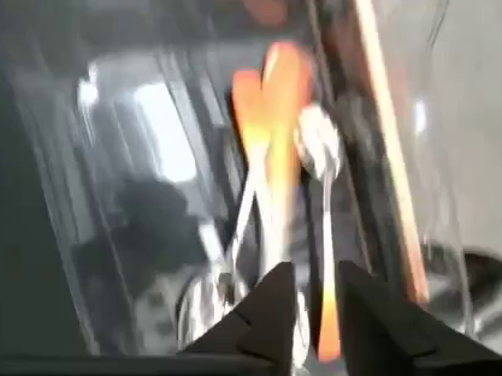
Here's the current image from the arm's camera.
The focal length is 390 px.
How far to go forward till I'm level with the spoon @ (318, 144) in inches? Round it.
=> 6
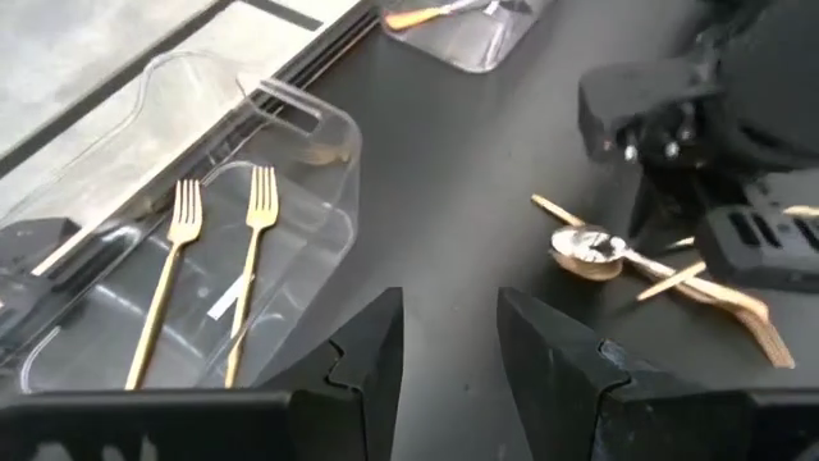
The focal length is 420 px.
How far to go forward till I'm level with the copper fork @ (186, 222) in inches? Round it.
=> 9
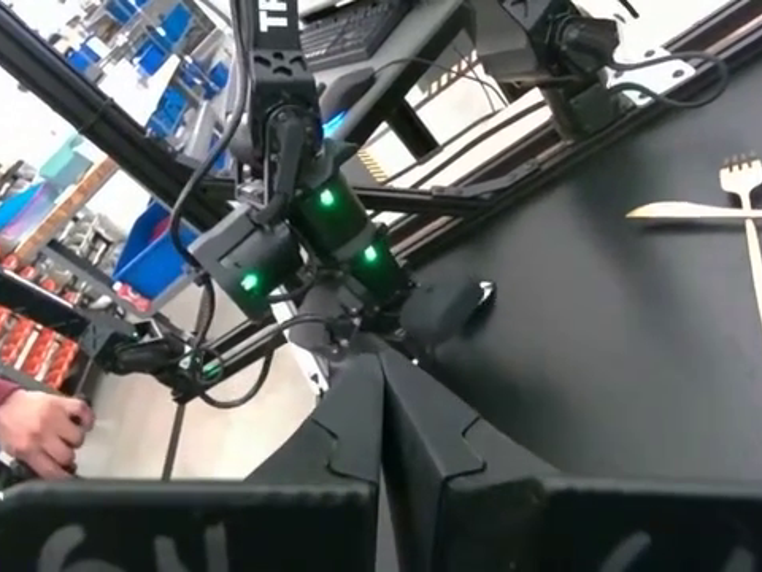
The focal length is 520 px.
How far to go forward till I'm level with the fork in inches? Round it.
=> 12
